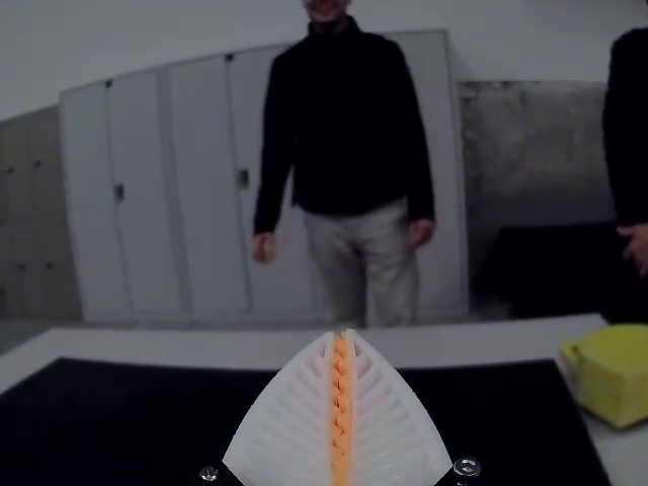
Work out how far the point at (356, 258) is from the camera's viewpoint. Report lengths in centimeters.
roughly 180.7 centimeters
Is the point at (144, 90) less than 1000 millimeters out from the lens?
no
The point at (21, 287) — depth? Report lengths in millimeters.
roughly 4029 millimeters
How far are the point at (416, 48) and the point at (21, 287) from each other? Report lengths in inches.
roughly 141.5 inches
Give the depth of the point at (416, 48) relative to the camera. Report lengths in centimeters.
roughly 326.0 centimeters
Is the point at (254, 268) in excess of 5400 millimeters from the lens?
no
